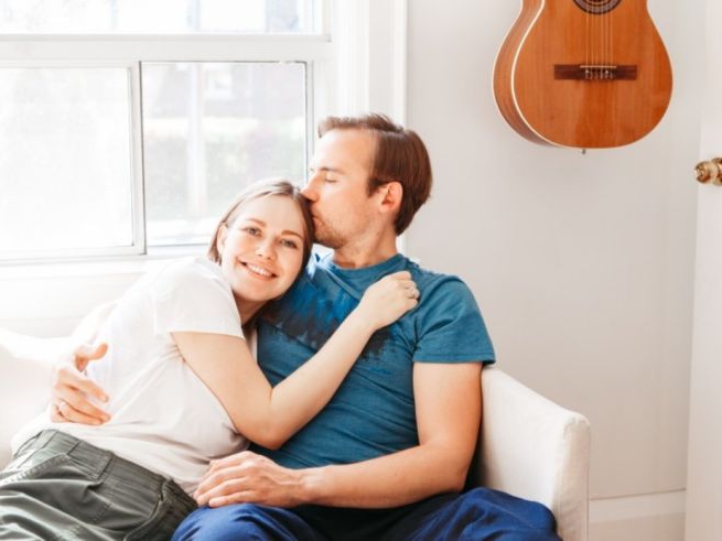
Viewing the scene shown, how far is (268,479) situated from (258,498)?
3 cm

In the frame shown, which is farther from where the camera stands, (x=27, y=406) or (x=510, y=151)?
(x=510, y=151)

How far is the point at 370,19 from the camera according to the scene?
2.47 m

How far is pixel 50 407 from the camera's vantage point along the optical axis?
5.97 feet

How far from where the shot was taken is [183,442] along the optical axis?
1.78m

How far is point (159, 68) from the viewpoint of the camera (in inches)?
100

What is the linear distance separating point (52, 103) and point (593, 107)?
4.17ft

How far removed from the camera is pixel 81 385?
1.76 metres

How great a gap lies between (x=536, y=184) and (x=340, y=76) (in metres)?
0.57

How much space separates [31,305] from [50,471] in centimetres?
83

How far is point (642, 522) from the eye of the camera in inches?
113

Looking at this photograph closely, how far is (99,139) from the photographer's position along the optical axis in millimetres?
2535

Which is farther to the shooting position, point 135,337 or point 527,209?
point 527,209

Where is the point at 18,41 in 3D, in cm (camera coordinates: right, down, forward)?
(-79, -53, 240)

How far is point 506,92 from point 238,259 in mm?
849

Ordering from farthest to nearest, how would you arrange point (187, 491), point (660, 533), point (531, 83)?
point (660, 533)
point (531, 83)
point (187, 491)

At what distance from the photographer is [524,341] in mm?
2713

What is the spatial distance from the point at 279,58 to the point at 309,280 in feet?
2.50

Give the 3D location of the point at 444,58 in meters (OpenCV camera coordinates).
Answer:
(0.20, -0.51, 2.54)

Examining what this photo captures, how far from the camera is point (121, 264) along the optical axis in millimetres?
2516

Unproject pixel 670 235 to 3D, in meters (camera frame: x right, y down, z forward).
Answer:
(0.82, -0.09, 2.78)

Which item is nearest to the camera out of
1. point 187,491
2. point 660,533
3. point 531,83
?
point 187,491

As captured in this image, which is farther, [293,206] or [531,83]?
[531,83]
